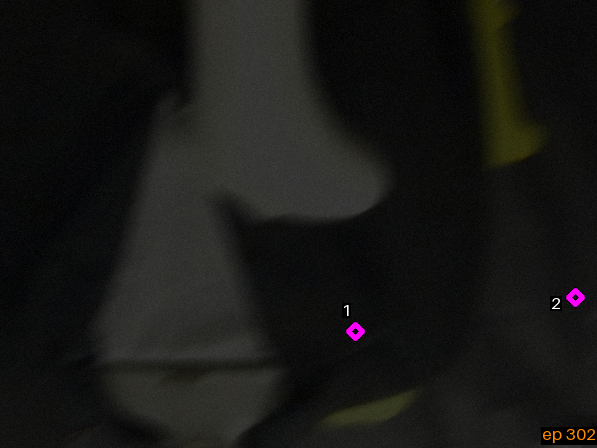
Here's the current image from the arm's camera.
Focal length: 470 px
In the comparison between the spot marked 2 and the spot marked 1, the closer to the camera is the spot marked 1.
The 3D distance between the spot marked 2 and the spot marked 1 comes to 65 cm.
